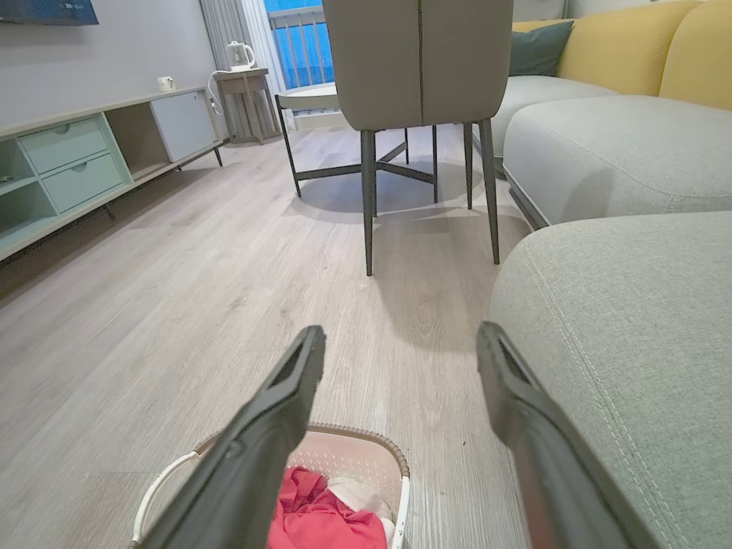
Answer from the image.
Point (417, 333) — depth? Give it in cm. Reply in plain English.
The distance from the camera to point (417, 333) is 86.8 centimetres.
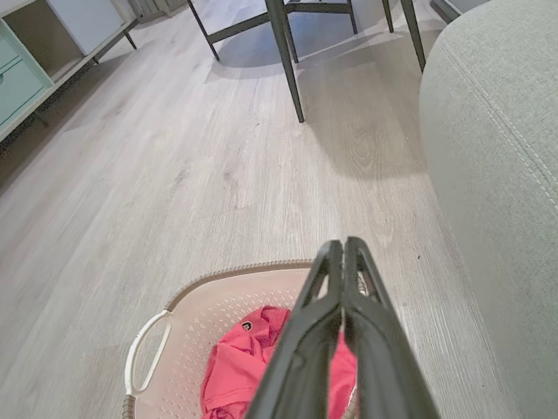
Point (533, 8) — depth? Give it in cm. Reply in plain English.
The distance from the camera to point (533, 8) is 33.9 centimetres.
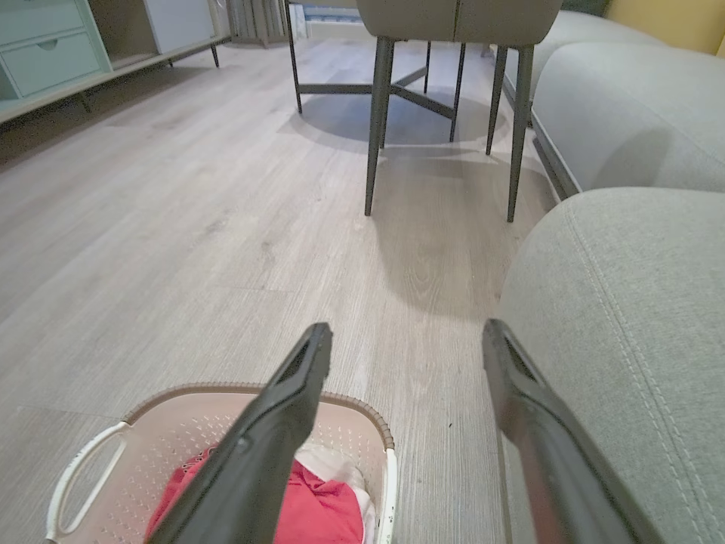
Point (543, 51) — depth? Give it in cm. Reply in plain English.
The distance from the camera to point (543, 51) is 133.9 centimetres.
